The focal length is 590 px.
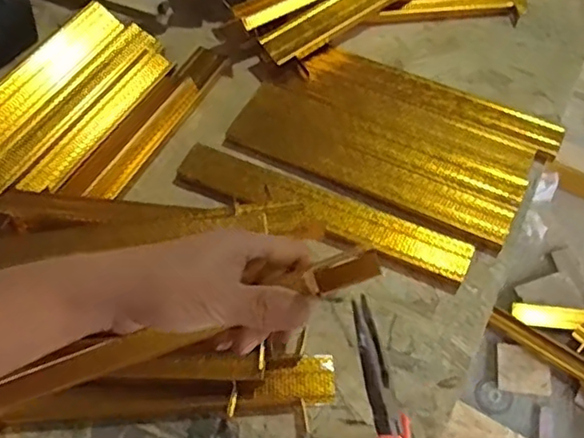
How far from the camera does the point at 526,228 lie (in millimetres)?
1585

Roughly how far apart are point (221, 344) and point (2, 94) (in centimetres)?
51.2

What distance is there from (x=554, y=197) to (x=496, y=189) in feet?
3.50

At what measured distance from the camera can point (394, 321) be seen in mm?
620

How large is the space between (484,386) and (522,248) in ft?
1.26

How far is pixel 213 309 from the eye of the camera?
34.7 centimetres

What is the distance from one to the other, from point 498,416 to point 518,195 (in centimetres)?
86.4

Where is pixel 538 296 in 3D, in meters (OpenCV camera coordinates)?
(0.619, 0.196, 1.463)

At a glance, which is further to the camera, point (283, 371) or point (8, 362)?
point (283, 371)

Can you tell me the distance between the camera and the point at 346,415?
22.61 inches

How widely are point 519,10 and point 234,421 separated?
66.7 cm

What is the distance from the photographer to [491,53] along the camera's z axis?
801mm

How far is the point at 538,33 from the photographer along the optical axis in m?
0.81

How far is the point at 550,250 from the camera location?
5.085 ft

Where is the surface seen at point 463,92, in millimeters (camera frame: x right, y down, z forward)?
(225, -166, 764)

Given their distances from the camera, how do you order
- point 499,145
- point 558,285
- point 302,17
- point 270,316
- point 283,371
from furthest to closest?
1. point 558,285
2. point 302,17
3. point 499,145
4. point 283,371
5. point 270,316

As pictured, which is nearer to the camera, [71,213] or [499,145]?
[71,213]

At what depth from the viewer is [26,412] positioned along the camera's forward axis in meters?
0.59

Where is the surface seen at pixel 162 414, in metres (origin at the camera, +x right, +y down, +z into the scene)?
(-0.125, 0.189, 0.585)

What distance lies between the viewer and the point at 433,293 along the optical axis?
64.1 centimetres

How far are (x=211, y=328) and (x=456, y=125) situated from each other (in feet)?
1.59

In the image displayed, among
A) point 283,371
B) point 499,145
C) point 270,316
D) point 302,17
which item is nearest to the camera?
point 270,316

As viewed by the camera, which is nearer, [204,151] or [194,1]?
[204,151]
